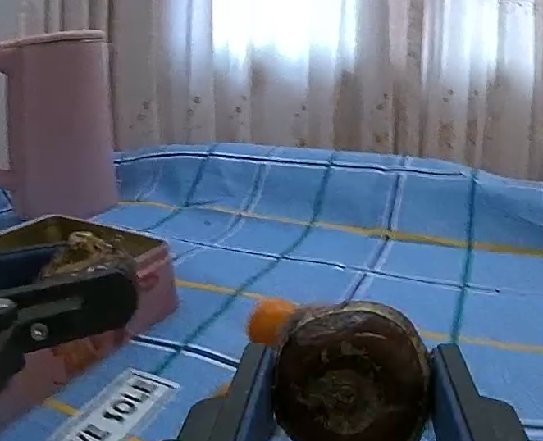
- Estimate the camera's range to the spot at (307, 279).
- 38.5 cm.
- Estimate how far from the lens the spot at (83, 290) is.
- 14.0 cm.
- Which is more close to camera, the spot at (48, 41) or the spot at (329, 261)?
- The spot at (329, 261).
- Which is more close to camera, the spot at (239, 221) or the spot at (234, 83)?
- The spot at (239, 221).
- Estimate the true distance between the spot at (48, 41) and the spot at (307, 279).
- 38.2 cm.
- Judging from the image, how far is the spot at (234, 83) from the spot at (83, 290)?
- 123.9 cm.
